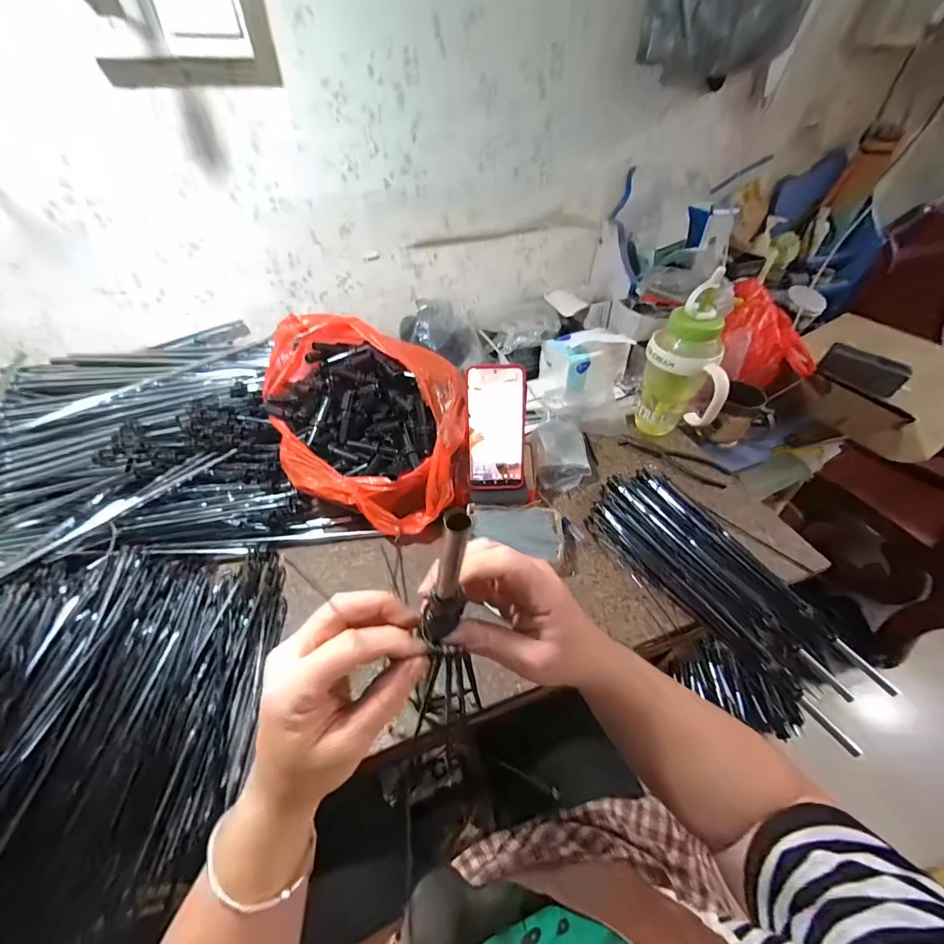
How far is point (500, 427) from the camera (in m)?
0.520
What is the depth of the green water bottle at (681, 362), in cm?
62.3
